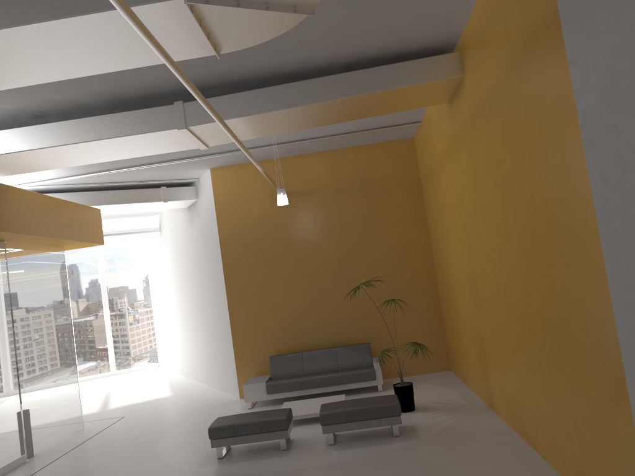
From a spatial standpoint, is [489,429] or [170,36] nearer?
[170,36]

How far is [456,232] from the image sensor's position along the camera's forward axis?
26.2 feet

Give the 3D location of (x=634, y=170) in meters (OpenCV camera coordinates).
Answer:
(1.88, -0.40, 3.26)

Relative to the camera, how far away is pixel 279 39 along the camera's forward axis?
5585 millimetres

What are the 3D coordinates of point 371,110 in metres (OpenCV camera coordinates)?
(0.69, -1.62, 6.96)

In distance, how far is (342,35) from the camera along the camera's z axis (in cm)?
569

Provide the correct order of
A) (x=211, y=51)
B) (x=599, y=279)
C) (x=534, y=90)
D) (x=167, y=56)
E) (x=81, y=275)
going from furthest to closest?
(x=81, y=275) → (x=211, y=51) → (x=534, y=90) → (x=167, y=56) → (x=599, y=279)

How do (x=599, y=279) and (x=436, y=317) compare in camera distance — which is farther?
(x=436, y=317)

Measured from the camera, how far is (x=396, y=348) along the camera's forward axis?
10.4 metres

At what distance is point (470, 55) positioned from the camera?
5.84m

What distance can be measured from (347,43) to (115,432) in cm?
724

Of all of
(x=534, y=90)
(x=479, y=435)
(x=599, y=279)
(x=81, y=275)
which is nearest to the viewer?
(x=599, y=279)

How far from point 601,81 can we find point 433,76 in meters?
3.05

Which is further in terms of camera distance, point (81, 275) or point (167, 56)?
point (81, 275)

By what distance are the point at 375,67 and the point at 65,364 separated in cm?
725

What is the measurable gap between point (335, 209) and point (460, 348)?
11.5 ft

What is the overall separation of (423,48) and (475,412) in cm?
469

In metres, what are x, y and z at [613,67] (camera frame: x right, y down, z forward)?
(1.78, -1.03, 3.31)

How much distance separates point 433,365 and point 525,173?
638 centimetres

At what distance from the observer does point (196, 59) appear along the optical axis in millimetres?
5757

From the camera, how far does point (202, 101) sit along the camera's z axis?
4924 millimetres

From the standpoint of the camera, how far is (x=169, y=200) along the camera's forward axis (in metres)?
11.6

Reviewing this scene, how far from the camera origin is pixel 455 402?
26.1ft
